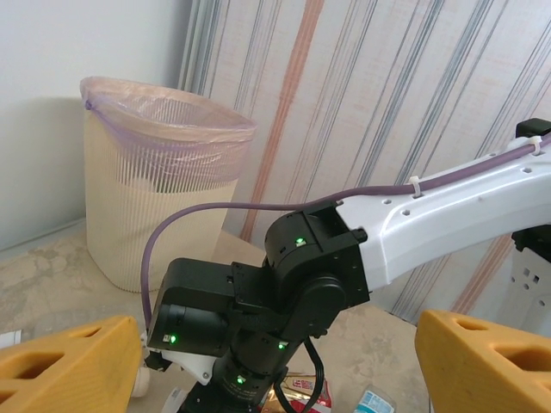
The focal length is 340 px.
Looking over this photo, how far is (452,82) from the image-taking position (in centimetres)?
62.6

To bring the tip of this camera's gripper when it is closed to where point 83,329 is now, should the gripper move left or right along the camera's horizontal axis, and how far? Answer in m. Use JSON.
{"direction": "left", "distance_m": 0.047}

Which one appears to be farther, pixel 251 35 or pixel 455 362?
pixel 251 35

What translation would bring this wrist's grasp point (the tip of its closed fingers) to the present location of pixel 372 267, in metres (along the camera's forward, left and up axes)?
(0.147, -0.071, -0.011)

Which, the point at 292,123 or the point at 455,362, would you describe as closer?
the point at 455,362

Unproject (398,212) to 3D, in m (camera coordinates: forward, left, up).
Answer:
(0.247, -0.093, -0.006)

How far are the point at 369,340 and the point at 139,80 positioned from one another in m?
0.74

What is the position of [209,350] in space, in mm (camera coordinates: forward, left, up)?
(256, 48, -112)

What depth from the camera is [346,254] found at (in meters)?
0.23

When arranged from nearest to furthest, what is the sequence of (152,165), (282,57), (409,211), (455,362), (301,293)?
(455,362), (301,293), (409,211), (152,165), (282,57)

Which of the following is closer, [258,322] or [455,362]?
[455,362]

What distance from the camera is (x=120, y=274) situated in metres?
0.55

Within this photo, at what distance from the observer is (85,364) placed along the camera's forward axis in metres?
0.07

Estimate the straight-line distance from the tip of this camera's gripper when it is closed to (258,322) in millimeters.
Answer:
169

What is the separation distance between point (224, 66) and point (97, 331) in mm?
797

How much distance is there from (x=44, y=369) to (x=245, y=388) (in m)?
0.25

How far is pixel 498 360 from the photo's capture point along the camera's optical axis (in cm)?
6.4

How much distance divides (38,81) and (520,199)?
70.9cm

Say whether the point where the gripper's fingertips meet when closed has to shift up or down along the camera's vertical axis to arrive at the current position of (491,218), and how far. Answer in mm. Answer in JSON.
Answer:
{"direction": "up", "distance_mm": 24}

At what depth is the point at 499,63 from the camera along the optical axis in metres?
0.59

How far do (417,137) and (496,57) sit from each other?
0.605 ft

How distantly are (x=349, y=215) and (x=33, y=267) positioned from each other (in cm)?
54.9

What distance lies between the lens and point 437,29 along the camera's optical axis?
0.61 metres

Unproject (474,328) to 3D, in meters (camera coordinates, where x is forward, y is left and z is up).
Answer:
(0.078, -0.048, -0.029)

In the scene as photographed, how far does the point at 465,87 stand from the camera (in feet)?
2.04

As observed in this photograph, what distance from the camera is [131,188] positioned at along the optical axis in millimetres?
470

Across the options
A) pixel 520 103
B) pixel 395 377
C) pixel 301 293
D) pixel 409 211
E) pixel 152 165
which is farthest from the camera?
pixel 520 103
